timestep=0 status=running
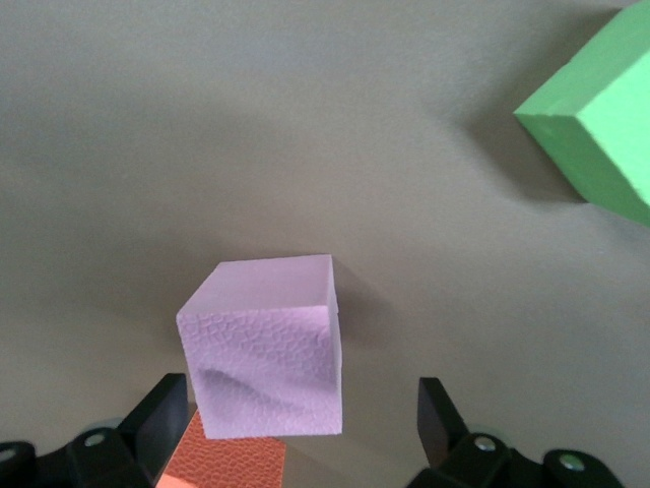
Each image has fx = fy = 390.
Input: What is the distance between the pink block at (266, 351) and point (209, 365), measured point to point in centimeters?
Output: It comes to 2.4 centimetres.
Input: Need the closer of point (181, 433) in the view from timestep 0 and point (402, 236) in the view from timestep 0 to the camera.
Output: It looks like point (181, 433) in the view from timestep 0 is nearer.
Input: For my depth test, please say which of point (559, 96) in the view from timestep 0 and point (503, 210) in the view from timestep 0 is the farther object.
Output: Point (503, 210) in the view from timestep 0, by depth.
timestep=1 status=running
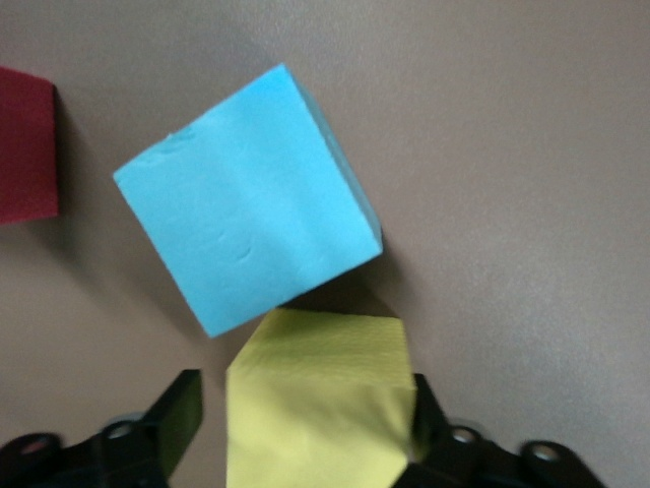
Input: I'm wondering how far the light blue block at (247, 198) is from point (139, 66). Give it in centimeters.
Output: 10.2 centimetres or so.
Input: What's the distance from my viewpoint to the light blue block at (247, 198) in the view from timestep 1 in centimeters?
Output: The light blue block at (247, 198) in the view from timestep 1 sits about 11.2 centimetres away.
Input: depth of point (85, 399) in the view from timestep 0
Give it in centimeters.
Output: Roughly 23.6 centimetres.
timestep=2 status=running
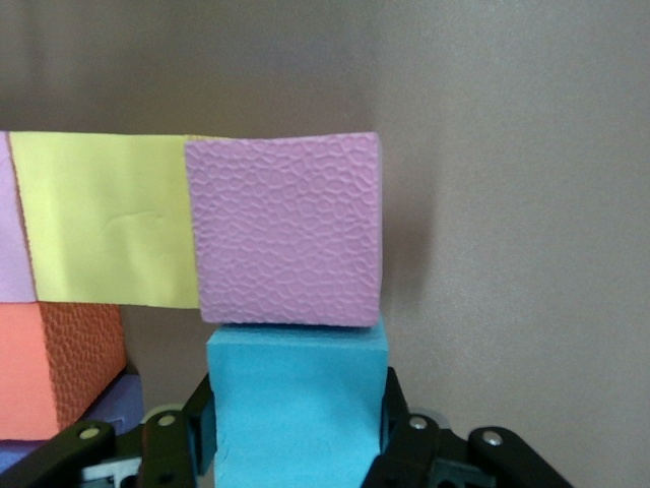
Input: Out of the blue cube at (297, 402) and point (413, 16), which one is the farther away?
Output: Point (413, 16), I'd say.
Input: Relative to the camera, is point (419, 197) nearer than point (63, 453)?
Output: Nope.
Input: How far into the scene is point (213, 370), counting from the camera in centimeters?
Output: Approximately 13.0 centimetres.
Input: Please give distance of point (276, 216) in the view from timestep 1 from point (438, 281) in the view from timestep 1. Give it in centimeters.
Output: Straight line: 8.9 centimetres.
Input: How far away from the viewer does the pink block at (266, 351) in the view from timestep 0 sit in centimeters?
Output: It's about 15.1 centimetres away.
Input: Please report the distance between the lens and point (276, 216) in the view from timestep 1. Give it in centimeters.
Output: It's about 11.1 centimetres away.
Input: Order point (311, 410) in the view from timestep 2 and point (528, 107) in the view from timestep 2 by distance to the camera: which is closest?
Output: point (311, 410) in the view from timestep 2
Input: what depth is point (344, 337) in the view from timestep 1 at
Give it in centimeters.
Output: It's 15.4 centimetres away.
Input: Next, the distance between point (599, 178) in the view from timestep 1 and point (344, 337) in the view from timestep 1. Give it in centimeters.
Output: Best guess: 12.0 centimetres.
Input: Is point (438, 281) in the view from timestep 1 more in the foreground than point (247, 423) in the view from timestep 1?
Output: Nope.
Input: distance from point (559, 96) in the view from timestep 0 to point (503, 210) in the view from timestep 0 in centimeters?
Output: Estimated: 6.0 centimetres.
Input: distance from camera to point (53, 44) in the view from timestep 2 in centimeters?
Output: Point (53, 44) in the view from timestep 2 sits about 18.0 centimetres away.
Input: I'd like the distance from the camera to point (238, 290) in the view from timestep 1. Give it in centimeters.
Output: 11.7 centimetres, roughly.
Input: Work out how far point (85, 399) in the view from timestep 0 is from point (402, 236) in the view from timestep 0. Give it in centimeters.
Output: Just about 21.2 centimetres.
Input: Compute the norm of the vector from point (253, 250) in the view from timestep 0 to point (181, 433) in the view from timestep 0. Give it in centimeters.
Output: That's roughly 9.1 centimetres.
